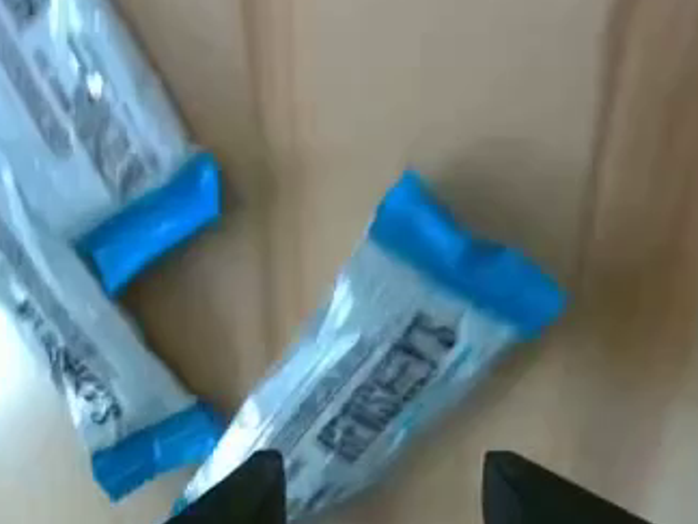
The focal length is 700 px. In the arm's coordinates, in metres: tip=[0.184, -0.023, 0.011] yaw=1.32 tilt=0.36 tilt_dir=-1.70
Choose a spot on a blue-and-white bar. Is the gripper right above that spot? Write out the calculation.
Blue-and-white bar: pixel (395, 384)
Going straight down, the gripper lands at: (408, 440)
Offset right in the image: about -0.002 m
Offset up in the image: about 0.012 m
Image right, in the arm's axes = (cos(yaw), sin(yaw)) = (cos(1.32), sin(1.32)) = (0.248, 0.969)
Image up, in the arm's axes = (-sin(yaw), cos(yaw)) = (-0.969, 0.248)
Move = offset right * image right + offset up * image up = -0.002 * (0.248, 0.969) + 0.012 * (-0.969, 0.248) = (-0.012, 0.001) m
New position = tip + move = (0.184, -0.023) + (-0.012, 0.001) = (0.172, -0.022) m
Distance to move = sqrt((-0.012)^2 + 0.001^2) = 0.012 m
Lined up (within 0.02 m)? 0.012 < 0.02, so yes
